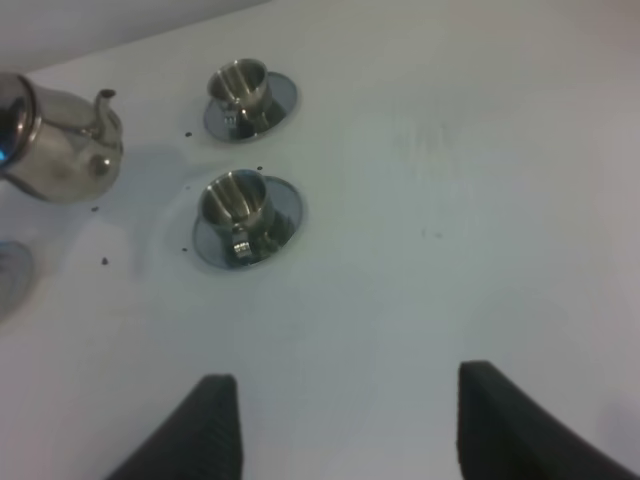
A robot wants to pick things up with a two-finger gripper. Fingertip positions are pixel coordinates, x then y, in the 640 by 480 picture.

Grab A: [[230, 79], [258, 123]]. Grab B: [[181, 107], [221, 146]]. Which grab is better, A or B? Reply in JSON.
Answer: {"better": "A", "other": "misses"}

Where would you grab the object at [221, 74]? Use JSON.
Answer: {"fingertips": [[202, 122], [283, 75]]}

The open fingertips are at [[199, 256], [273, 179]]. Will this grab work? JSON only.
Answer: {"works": true}

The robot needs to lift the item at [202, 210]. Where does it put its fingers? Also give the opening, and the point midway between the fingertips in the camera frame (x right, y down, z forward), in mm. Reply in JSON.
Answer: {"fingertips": [[190, 241], [290, 188]], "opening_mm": 89, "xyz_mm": [-61, -23, 479]}

